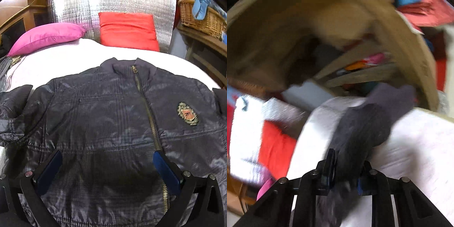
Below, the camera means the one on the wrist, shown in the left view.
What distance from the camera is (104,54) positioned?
0.418 metres

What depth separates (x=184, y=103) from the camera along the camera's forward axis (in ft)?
0.585

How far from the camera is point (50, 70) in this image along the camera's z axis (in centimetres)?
36.4

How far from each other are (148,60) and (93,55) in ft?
0.777

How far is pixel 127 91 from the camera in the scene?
199 mm

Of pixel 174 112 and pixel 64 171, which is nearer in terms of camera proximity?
pixel 64 171

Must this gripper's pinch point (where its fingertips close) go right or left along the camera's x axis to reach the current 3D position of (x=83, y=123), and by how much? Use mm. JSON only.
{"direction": "left", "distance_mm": 36}

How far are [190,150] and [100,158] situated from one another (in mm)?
131

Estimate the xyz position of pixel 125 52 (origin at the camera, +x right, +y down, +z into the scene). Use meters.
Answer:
(0.058, -0.285, 0.441)

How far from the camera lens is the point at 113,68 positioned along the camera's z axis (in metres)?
0.270

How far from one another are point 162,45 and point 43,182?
3.466ft

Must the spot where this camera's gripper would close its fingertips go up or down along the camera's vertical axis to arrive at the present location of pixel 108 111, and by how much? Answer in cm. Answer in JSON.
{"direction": "up", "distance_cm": 4.6}

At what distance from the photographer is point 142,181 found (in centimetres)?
10.2

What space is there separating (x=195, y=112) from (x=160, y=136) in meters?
0.101

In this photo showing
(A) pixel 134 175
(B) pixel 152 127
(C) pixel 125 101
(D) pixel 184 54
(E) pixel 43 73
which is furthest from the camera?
(D) pixel 184 54

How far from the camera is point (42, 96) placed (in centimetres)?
18.1

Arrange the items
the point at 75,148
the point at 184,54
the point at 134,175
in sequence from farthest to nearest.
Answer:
the point at 184,54, the point at 75,148, the point at 134,175

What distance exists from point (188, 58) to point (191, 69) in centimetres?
56.8

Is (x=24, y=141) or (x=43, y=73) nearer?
(x=24, y=141)

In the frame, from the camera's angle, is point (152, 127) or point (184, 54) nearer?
point (152, 127)

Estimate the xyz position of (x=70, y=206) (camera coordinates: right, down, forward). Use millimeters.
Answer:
(-46, 102, 77)

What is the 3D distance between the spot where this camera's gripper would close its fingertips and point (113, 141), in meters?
0.013

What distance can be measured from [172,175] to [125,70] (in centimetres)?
25.5

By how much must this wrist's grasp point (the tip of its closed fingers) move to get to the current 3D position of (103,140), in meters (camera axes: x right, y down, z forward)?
(-0.005, -0.008, 0.008)

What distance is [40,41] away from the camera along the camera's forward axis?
0.313 metres

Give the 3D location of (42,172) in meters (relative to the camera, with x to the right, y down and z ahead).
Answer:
(-0.056, 0.046, 0.061)

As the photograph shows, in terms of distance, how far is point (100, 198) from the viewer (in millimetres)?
87
